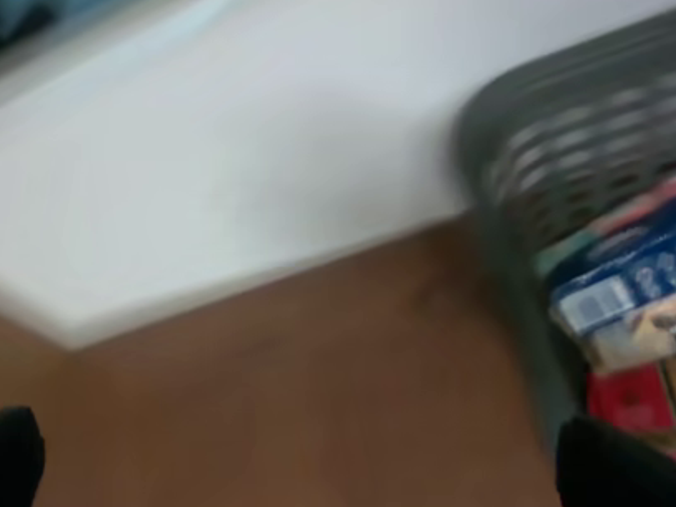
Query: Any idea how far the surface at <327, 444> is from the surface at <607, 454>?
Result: 529 mm
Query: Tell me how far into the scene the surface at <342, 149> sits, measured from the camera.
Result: 566 mm
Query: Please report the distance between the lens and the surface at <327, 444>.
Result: 579 mm
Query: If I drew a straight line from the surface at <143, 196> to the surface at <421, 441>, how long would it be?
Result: 399 mm
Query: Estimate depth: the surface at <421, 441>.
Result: 548 mm
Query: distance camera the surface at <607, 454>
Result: 83 mm
